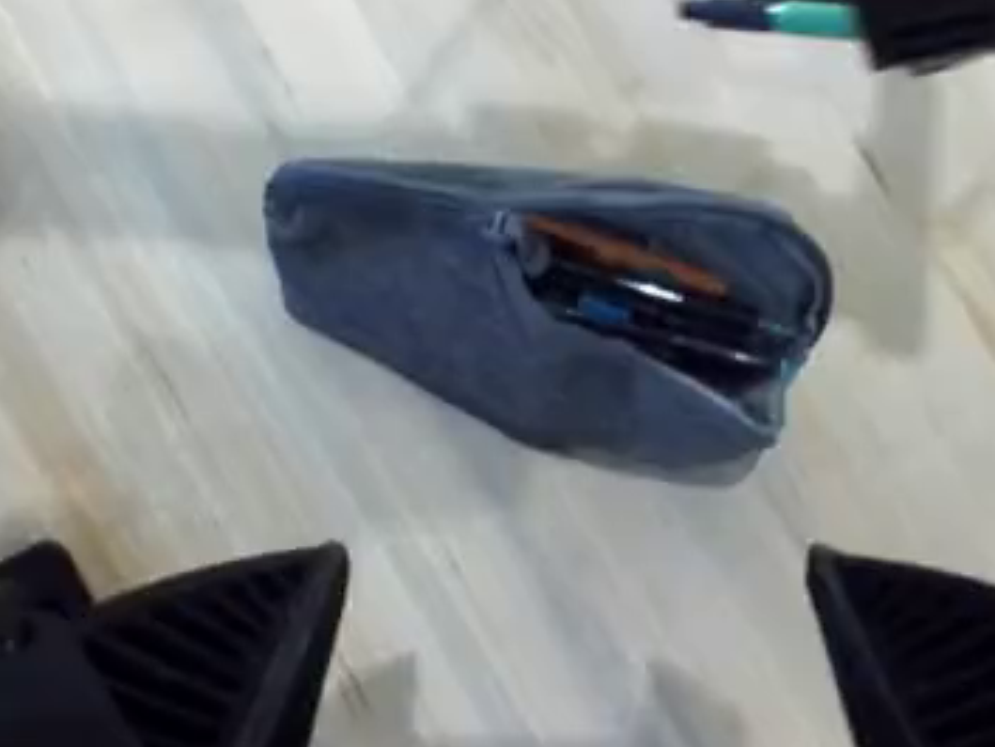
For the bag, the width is 11.4 centimeters.
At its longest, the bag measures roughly 22.8 centimeters.
